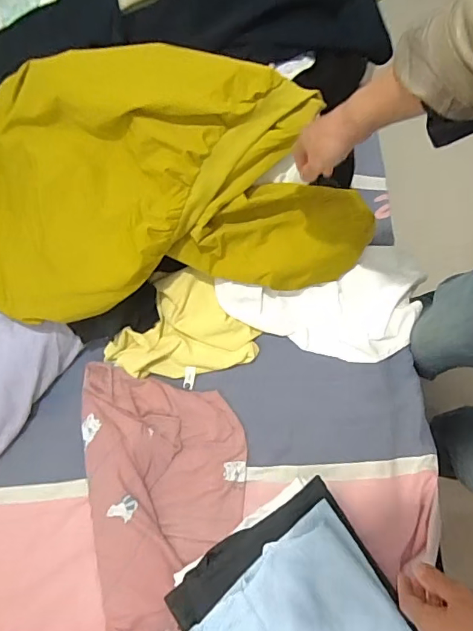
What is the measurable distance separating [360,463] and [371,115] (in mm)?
525

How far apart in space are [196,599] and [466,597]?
14.32 inches

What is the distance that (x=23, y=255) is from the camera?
2.253 feet

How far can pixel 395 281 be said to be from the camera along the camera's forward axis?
780 mm

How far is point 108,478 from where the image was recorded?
73.8 centimetres

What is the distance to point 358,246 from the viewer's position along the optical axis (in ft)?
2.397

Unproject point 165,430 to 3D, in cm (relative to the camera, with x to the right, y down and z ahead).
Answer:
(-10.9, 17.6, 75.0)

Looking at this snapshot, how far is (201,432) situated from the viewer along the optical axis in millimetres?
754

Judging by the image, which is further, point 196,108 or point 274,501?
point 274,501

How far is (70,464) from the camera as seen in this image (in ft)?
2.562

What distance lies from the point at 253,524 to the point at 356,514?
22.0 centimetres

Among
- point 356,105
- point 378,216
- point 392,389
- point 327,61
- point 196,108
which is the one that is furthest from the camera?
point 378,216

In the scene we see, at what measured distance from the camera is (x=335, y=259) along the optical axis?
720mm

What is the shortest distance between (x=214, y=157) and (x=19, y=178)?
0.286 m

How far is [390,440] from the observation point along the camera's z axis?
752mm

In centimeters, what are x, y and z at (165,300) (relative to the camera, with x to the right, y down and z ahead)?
(-11.4, -2.6, 76.6)

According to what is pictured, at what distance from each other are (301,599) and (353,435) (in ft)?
0.789

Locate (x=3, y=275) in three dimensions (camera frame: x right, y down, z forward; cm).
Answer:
(-34.2, -6.1, 70.6)

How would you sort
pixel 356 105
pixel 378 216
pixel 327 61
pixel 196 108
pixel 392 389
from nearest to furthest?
pixel 356 105 < pixel 196 108 < pixel 327 61 < pixel 392 389 < pixel 378 216

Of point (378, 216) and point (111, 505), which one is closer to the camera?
point (111, 505)

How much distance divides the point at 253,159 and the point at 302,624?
60.3cm

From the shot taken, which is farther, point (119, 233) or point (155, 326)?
point (155, 326)

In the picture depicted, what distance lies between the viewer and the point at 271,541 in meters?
0.649
